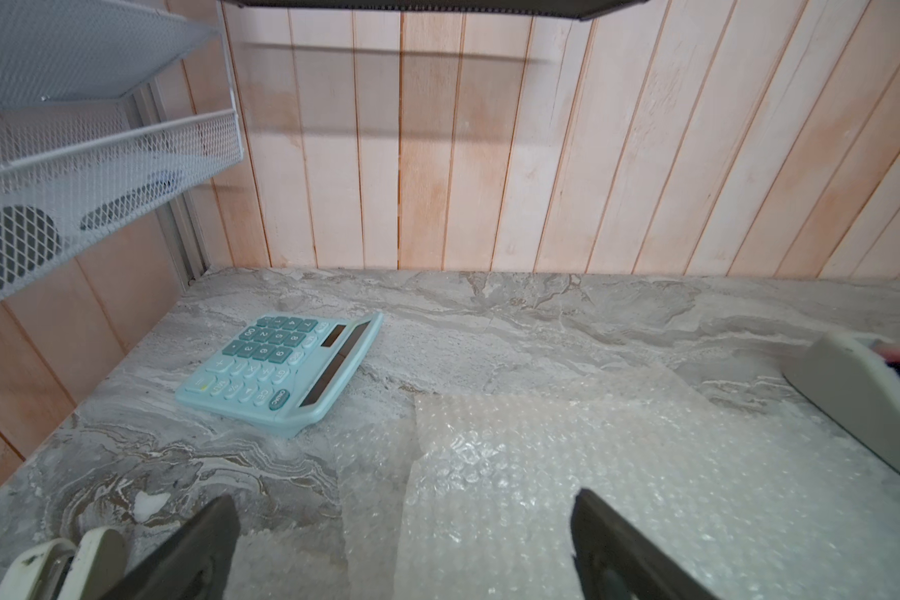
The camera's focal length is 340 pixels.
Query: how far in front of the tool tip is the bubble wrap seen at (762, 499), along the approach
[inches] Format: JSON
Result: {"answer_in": 3}
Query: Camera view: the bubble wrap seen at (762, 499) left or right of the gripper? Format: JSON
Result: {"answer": "right"}
